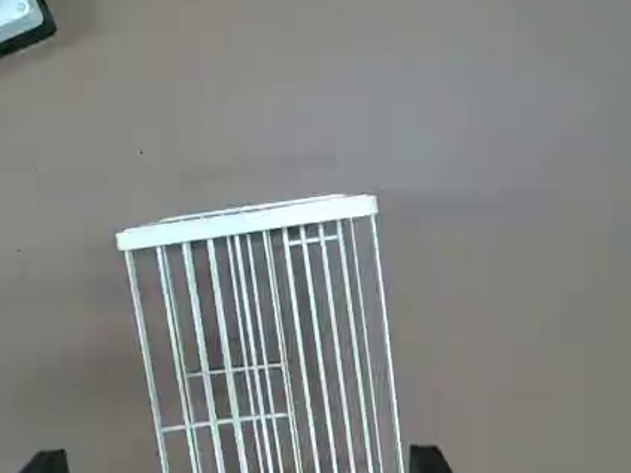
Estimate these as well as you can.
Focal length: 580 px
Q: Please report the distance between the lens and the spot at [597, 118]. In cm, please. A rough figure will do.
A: I'd estimate 58 cm.
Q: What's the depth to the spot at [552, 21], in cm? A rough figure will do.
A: That's 57 cm.
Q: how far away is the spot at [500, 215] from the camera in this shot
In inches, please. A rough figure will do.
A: About 23 in.
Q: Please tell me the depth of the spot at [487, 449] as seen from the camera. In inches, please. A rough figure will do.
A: Somewhere near 23 in.
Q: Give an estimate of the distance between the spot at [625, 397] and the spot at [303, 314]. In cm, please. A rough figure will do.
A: About 34 cm.
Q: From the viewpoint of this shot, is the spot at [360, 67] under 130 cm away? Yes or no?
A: yes
